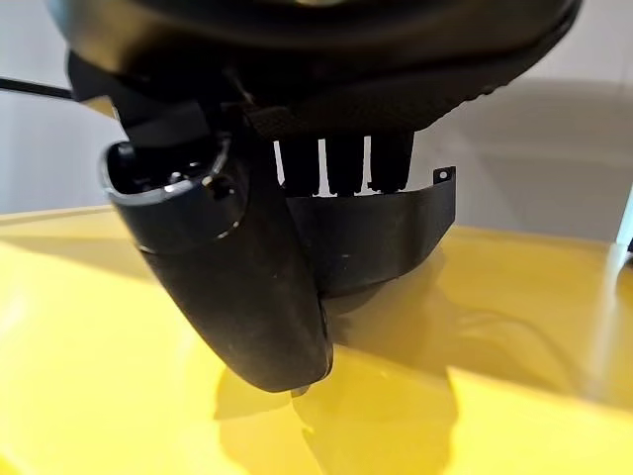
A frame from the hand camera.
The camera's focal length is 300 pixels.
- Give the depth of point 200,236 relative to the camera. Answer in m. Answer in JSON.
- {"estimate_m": 0.060}
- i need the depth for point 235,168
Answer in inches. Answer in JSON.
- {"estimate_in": 2.4}
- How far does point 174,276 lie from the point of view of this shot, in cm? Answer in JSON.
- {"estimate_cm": 6.8}
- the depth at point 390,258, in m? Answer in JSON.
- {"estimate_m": 0.115}
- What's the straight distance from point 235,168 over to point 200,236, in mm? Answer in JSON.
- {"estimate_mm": 15}
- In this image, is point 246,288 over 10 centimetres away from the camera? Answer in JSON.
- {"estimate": false}
